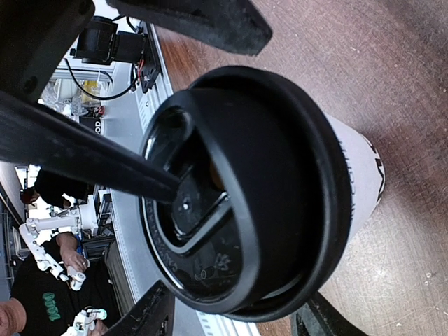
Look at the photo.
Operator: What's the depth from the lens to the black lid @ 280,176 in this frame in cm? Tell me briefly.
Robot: 4.9cm.
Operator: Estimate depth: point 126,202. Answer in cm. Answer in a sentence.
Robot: That's 55.1cm.
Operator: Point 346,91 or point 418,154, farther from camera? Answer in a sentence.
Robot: Point 346,91, it's more distant.
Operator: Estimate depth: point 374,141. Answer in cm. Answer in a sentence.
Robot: Its depth is about 13.1cm.
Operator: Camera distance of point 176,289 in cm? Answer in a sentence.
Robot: That's 7.1cm.
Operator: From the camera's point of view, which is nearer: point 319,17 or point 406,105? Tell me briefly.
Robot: Closer: point 406,105
